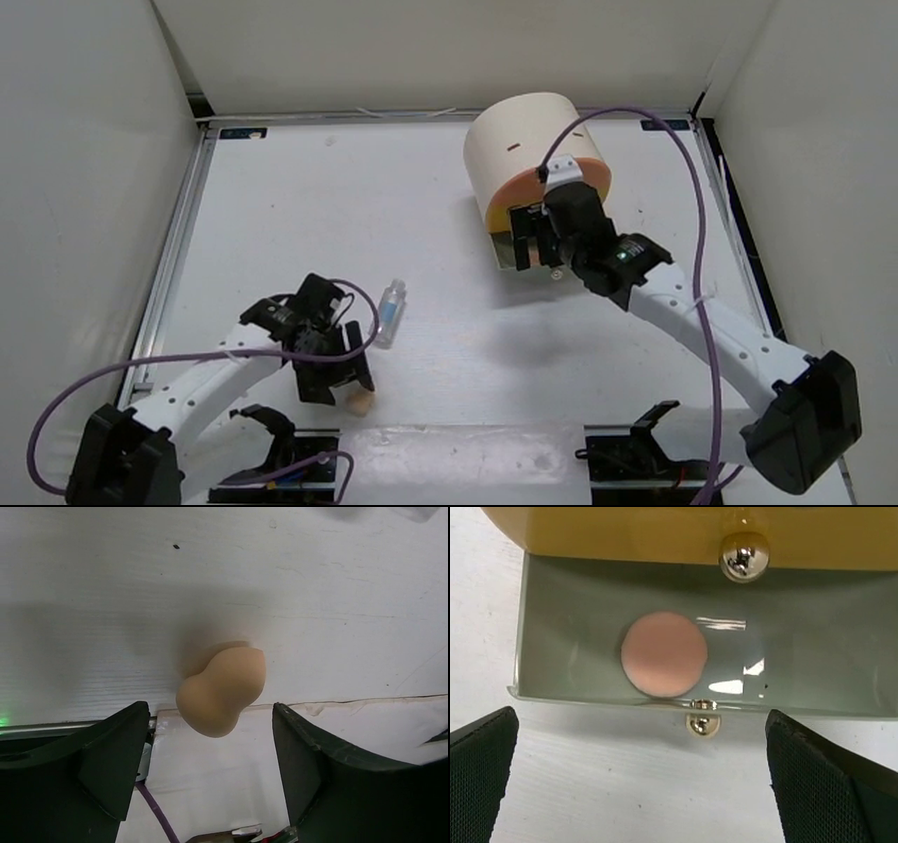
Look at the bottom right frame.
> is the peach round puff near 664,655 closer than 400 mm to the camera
yes
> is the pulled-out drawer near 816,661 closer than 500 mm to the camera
yes
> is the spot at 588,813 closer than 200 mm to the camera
no
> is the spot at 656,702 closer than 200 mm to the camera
no
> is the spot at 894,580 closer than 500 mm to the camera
yes
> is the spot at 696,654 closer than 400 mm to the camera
yes
